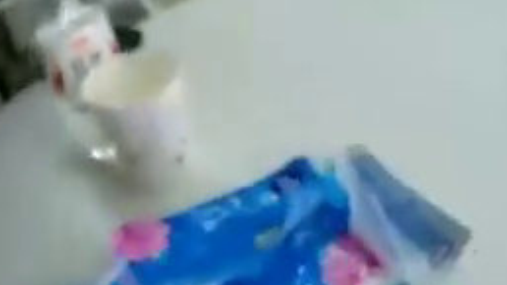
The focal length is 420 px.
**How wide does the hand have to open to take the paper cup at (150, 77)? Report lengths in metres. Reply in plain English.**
The estimated width of the paper cup at (150, 77) is 0.054 m.

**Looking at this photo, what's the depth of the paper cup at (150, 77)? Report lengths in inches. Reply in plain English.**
The z-distance from the camera to the paper cup at (150, 77) is 10.1 in.

